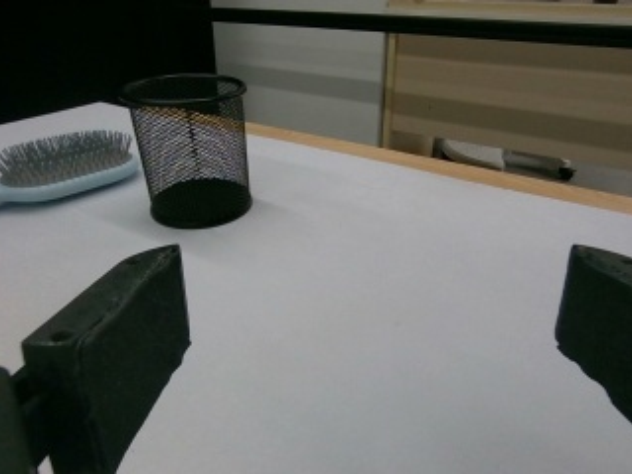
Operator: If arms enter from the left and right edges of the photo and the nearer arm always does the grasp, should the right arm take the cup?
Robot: no
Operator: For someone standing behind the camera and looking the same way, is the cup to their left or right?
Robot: left
